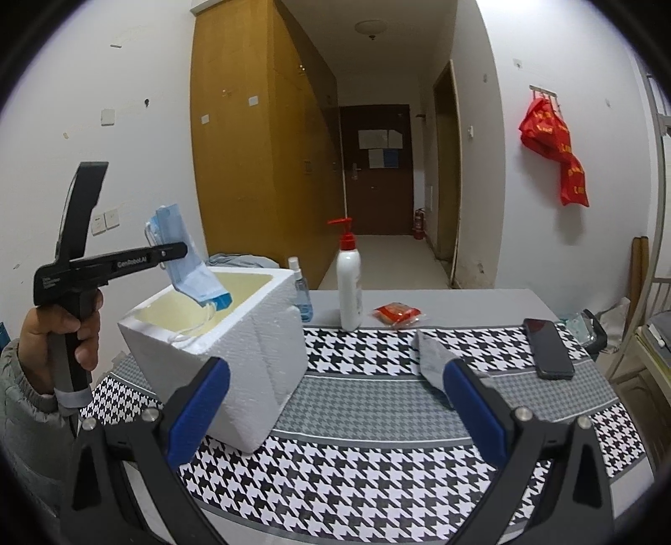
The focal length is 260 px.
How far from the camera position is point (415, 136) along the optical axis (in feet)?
10.484

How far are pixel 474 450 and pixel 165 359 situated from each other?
34.7cm

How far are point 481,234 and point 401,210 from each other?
239.3cm

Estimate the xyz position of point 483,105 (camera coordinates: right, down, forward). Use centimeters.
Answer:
(89.9, -110.1, 108.3)

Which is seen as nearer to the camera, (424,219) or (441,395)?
(441,395)

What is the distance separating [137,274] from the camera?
1.043m

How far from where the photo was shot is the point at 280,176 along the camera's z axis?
4.762 ft

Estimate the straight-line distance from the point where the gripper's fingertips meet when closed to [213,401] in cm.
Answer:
6.6

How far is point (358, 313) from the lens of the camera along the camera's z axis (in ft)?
1.517

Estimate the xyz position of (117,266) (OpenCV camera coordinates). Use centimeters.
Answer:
(-16.9, -1.4, 14.5)

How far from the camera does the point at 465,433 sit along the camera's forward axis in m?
0.246

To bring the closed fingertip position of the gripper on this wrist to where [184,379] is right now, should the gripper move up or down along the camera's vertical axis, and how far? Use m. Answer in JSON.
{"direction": "down", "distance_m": 0.054}

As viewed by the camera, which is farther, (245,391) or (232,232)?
(232,232)

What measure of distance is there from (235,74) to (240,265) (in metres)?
1.242

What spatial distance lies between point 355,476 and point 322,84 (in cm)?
319.7

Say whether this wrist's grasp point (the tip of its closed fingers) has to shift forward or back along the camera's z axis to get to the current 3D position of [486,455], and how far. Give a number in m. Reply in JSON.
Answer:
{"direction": "back", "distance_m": 0.068}

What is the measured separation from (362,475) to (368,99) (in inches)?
163.23

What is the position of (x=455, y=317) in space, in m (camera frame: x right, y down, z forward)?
(0.241, 0.064, 0.476)

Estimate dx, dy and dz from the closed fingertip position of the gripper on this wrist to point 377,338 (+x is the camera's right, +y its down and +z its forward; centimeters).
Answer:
(7.1, 5.7, 31.2)

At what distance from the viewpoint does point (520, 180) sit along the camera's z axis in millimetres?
1015

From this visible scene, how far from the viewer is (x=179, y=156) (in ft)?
4.075

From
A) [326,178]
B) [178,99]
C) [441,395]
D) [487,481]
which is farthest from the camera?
[326,178]

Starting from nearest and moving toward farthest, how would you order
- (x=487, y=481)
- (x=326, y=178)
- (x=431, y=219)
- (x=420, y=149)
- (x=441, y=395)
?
1. (x=487, y=481)
2. (x=441, y=395)
3. (x=326, y=178)
4. (x=431, y=219)
5. (x=420, y=149)

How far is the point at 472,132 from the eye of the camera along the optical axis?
4.494ft

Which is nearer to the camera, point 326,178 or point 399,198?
point 326,178

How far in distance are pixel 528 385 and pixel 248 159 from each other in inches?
63.17

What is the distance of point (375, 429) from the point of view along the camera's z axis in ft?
0.903
